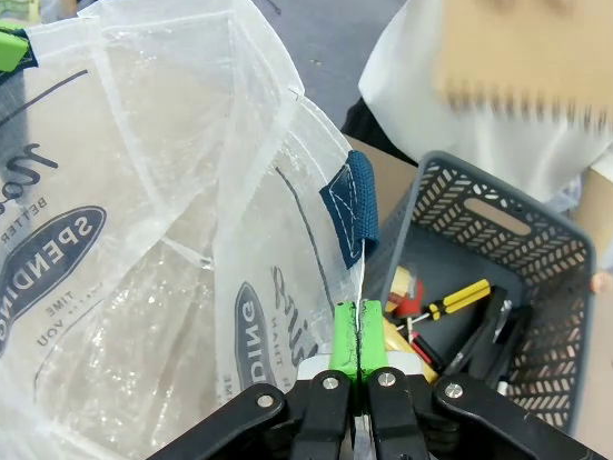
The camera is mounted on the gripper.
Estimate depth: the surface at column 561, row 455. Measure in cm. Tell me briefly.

Roughly 6.8 centimetres.

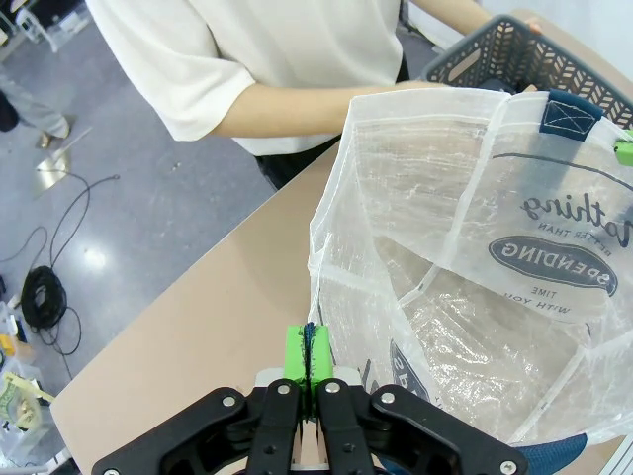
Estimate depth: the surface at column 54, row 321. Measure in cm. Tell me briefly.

Roughly 148.5 centimetres.

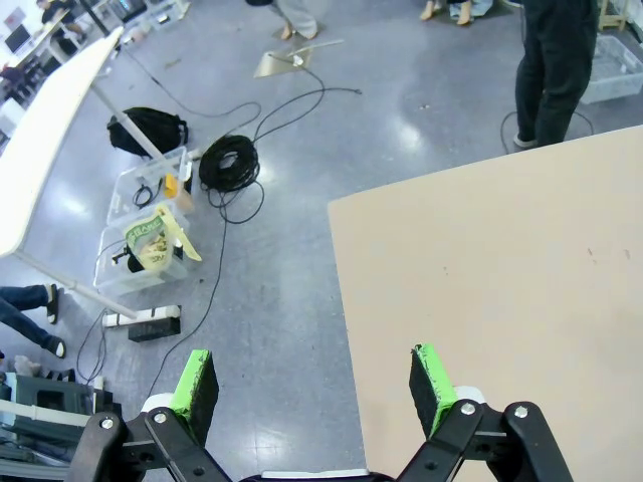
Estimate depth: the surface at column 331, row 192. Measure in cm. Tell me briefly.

Roughly 160.5 centimetres.

